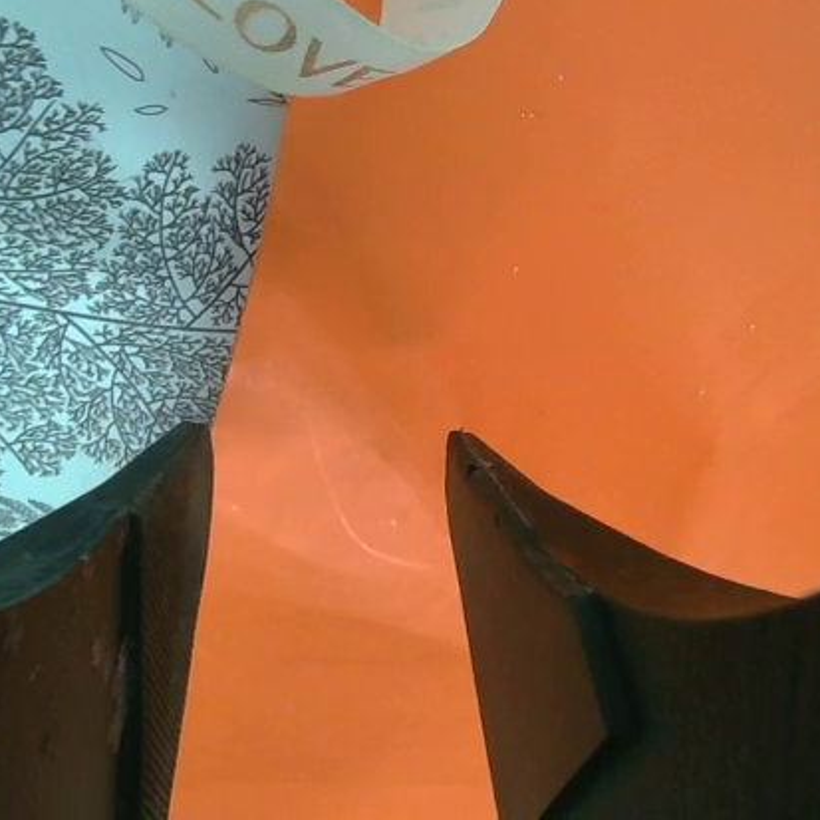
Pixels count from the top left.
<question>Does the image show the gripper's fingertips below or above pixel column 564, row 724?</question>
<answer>In the image, the gripper's fingertips are above pixel column 564, row 724.</answer>
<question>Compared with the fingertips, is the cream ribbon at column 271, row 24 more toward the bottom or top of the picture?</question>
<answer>The cream ribbon at column 271, row 24 is nearer the top of the picture than the fingertips.</answer>
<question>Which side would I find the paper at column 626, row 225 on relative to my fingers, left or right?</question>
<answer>Right, judging by the image.</answer>
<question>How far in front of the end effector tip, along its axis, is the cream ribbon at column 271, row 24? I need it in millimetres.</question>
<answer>37 mm along the approach axis.</answer>
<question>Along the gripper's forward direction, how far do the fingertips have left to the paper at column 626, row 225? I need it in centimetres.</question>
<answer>Approximately 5.2 cm.</answer>
